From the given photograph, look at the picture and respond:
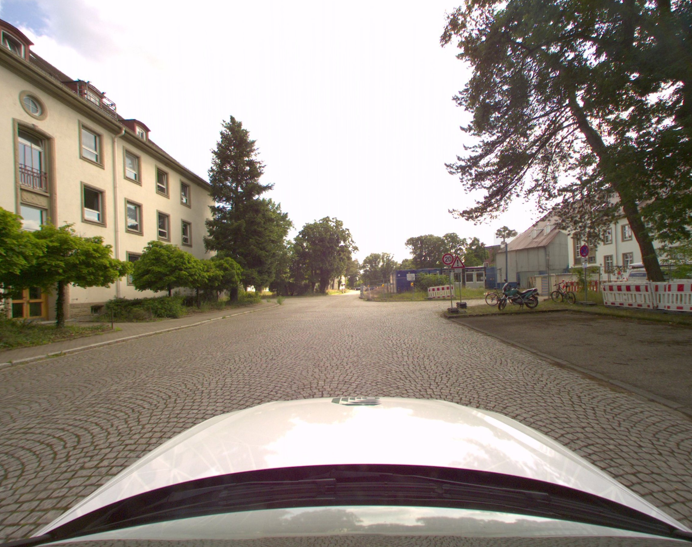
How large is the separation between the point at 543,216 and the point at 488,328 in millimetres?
15148

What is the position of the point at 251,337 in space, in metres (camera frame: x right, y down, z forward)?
(-2.96, 1.98, 9.25)

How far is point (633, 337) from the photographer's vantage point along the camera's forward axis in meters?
7.14

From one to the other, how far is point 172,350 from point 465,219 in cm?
1736

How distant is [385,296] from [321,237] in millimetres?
31306

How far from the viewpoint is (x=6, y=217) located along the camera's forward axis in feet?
25.4

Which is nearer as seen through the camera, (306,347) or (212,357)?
(212,357)

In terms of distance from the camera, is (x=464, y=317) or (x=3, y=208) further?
(x=464, y=317)

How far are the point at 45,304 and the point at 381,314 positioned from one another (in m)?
17.3

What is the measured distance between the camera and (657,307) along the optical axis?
1056cm

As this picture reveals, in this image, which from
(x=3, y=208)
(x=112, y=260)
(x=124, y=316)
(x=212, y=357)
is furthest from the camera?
(x=124, y=316)

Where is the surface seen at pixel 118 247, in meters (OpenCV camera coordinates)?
(-14.43, -1.58, 19.11)

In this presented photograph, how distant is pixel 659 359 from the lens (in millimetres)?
5275

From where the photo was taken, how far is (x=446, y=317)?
44.8 feet

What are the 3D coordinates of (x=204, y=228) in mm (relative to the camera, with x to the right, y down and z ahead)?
(-13933, -4328, 29586)

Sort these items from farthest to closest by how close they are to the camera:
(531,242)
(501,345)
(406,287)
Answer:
1. (531,242)
2. (406,287)
3. (501,345)

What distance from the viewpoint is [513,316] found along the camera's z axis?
1236cm

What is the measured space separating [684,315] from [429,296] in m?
16.0

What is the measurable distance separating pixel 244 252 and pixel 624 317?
2490cm

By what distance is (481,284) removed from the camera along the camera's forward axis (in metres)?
31.4

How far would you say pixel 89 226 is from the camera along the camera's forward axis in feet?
56.8

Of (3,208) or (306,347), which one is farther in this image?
(3,208)

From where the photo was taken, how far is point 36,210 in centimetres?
1484
